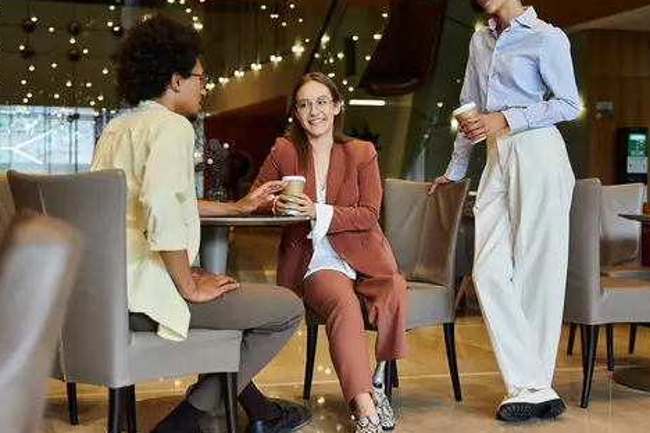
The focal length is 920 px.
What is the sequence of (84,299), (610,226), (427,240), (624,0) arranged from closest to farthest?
1. (84,299)
2. (427,240)
3. (610,226)
4. (624,0)

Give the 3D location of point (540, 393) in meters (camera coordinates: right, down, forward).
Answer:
(0.89, 0.73, 3.82)

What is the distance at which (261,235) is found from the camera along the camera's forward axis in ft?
30.8

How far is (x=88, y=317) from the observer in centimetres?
258

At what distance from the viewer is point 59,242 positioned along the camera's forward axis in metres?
1.08

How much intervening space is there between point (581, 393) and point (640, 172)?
6.26m

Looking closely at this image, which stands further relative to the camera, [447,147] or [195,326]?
[447,147]

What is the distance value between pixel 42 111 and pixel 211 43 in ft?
7.70

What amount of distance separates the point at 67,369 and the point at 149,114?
78 centimetres

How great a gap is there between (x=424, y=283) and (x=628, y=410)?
3.40ft

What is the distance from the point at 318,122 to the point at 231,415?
1.32 metres

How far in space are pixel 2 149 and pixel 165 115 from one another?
936 centimetres

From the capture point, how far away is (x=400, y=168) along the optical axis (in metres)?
9.08

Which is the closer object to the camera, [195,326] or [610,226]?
[195,326]

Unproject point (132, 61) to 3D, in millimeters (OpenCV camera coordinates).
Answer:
(-586, -472, 2783)

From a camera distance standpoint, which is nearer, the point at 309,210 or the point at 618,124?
the point at 309,210

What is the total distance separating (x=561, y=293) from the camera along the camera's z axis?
384 centimetres

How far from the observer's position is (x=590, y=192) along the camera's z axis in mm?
4022

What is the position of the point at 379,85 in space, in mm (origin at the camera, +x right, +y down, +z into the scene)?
(550, -1317, 9240)

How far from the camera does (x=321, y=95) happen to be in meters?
3.65

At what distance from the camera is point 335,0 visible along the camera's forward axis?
9.65 meters

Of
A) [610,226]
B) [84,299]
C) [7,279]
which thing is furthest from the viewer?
[610,226]

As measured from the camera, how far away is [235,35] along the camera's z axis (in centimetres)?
1182
